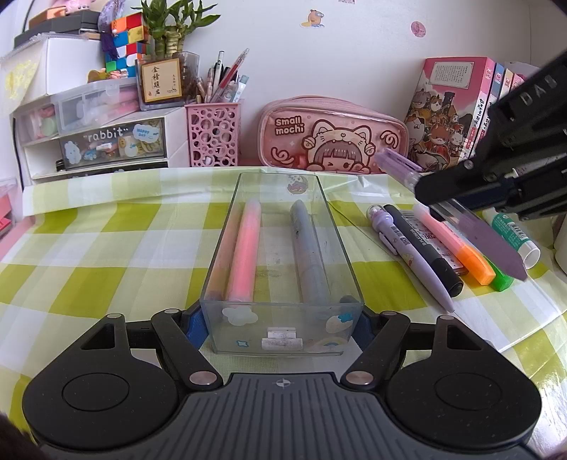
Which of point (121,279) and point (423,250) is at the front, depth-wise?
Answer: point (121,279)
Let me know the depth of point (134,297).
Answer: 16cm
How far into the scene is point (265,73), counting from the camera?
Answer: 36cm
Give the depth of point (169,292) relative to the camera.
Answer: 17cm
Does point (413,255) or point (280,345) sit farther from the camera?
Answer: point (413,255)
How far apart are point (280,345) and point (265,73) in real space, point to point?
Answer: 39cm
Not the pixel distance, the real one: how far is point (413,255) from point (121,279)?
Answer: 24cm
